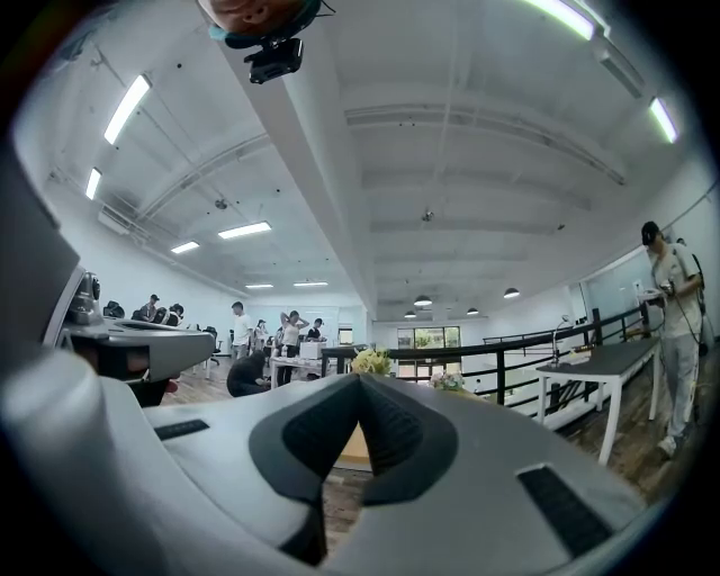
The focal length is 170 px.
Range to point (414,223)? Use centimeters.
370.4 centimeters.
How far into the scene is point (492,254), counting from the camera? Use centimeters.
452.5 centimeters.
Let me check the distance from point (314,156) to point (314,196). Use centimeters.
42.8 centimeters.
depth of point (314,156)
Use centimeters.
112.1 centimeters.
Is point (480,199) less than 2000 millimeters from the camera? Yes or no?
No.
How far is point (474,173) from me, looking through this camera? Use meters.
2.291 meters.
